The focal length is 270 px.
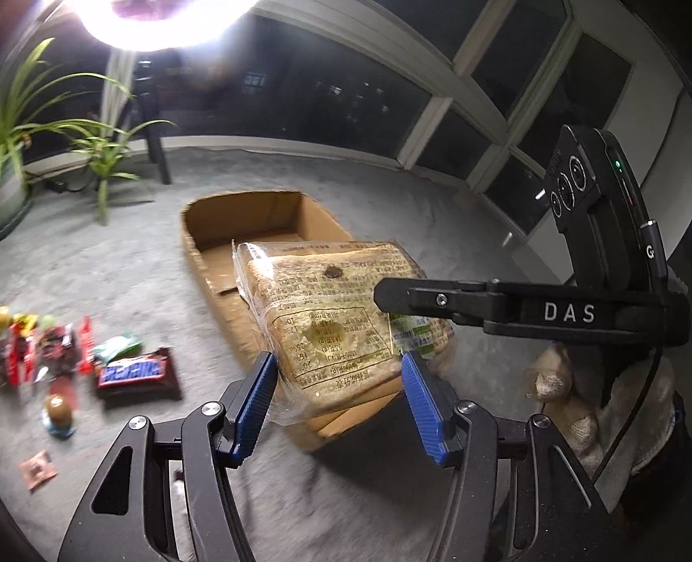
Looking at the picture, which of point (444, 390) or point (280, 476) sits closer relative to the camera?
point (444, 390)

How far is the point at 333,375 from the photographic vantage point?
10.8cm

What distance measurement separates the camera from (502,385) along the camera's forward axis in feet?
1.097

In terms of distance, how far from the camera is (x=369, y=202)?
1.810ft

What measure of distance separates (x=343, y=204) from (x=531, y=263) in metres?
1.036

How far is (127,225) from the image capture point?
0.252 meters

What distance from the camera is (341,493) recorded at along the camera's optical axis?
6.67 inches

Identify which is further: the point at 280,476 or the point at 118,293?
the point at 118,293

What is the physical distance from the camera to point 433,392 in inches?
3.22

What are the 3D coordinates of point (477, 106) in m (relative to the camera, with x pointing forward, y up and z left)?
(0.747, 0.690, -0.523)

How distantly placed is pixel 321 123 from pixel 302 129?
0.192ft

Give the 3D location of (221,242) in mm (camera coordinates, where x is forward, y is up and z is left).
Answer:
(294, 54, 144)

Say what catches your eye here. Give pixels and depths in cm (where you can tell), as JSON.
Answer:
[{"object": "small round snack", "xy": [59, 415]}, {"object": "open brown cardboard box", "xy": [268, 215], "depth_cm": 32.7}, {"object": "pink packet", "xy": [37, 468]}]

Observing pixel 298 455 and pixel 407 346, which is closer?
pixel 407 346

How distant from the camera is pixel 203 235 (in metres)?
0.272

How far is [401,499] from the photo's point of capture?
178 millimetres

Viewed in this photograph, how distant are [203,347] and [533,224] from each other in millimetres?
1517

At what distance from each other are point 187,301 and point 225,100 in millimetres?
455
